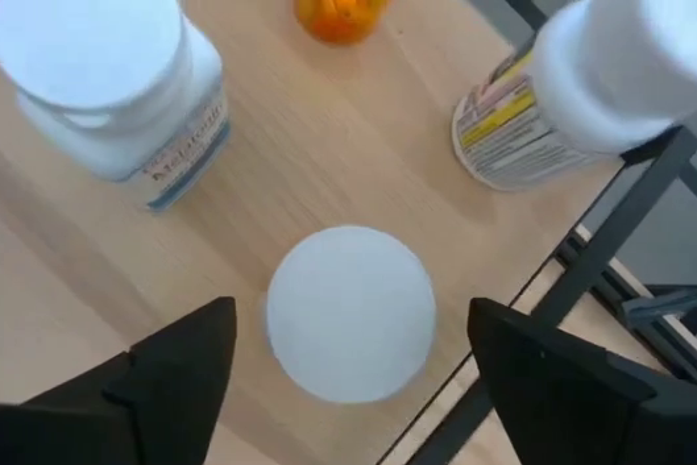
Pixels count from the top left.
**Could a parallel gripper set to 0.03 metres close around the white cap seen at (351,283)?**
No

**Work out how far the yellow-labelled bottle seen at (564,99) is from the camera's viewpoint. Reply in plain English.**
From where the picture was taken, the yellow-labelled bottle seen at (564,99) is about 12.8 centimetres away.

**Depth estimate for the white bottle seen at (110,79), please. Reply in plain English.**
Measured from the camera, the white bottle seen at (110,79) is 8.9 centimetres away.

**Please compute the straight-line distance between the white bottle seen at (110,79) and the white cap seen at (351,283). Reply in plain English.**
The white bottle seen at (110,79) and the white cap seen at (351,283) are 7.1 centimetres apart.

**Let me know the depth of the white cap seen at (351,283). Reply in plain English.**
The distance between the lens and the white cap seen at (351,283) is 10.8 centimetres.

